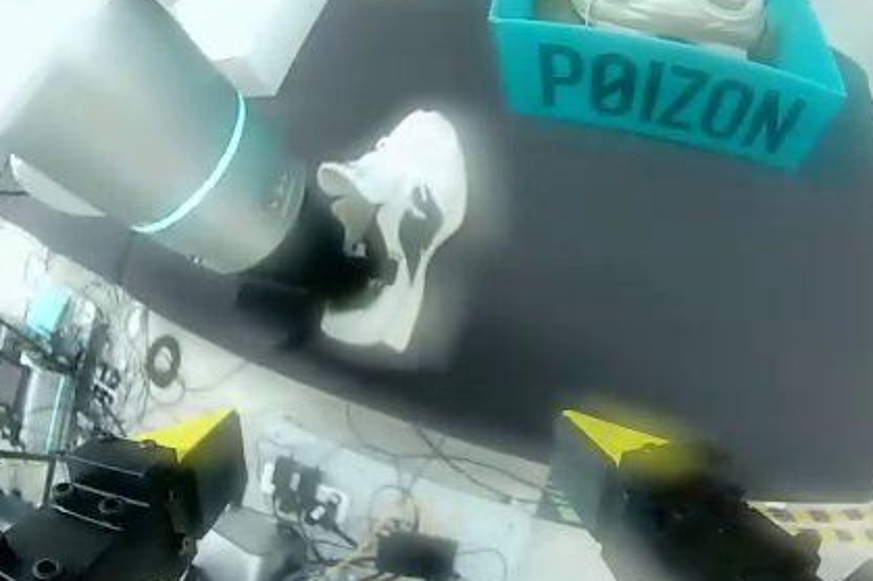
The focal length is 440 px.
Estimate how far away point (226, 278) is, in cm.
58.3
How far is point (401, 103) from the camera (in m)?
0.592
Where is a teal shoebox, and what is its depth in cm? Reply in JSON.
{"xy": [763, 109], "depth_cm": 33.4}
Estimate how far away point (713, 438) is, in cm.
34.1
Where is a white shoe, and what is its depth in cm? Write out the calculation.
Position in the image: (415, 182)
Opposite edges: (392, 132), (398, 351)
Size in the image = √((398 - 392)² + (351 - 132)²) = 219 px
Actual size ≈ 24.9 cm
Depth = focal length · actual size / size in the image = 440 · 24.9 / 219 = 50.0 cm
